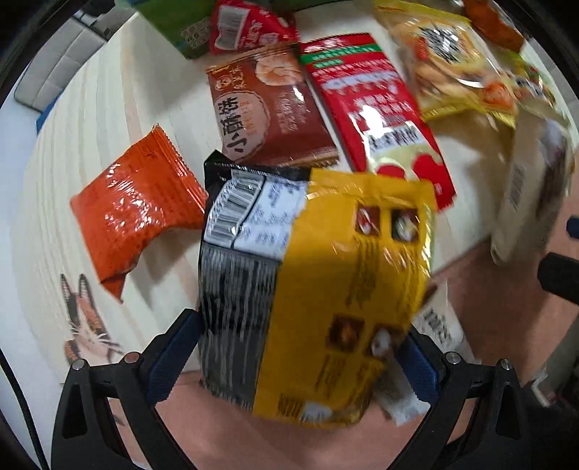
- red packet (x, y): <373, 109>
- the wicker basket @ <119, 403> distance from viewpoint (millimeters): No wicker basket in view
